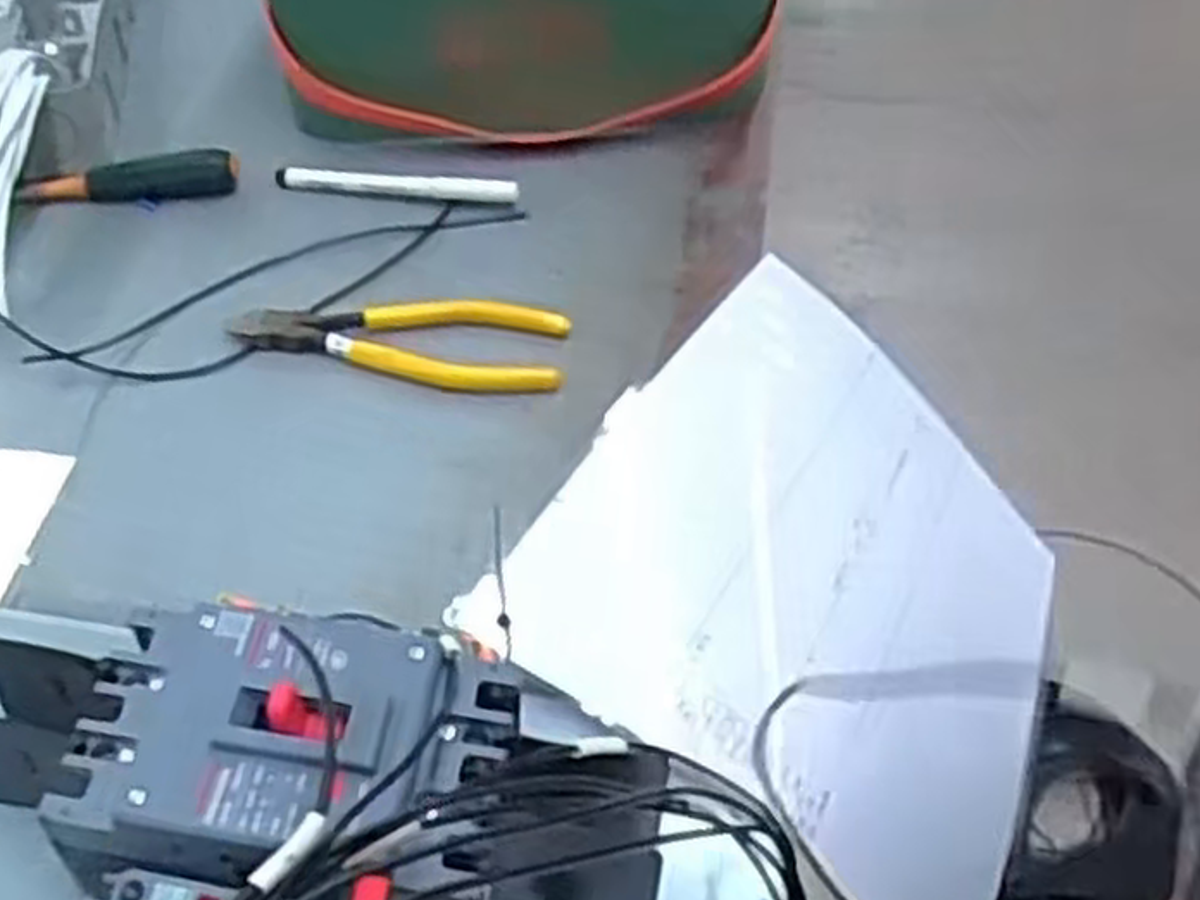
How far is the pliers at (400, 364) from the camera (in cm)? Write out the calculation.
Edges: (230, 334), (570, 334)
True size across the line of sight ≈ 16.3 cm
Size in pixels = 570 − 230 = 340 px
Focal length ≈ 1250 px
Depth = focal length × true size ÷ size in pixels = 1250 × 16.3 ÷ 340 = 59.9 cm
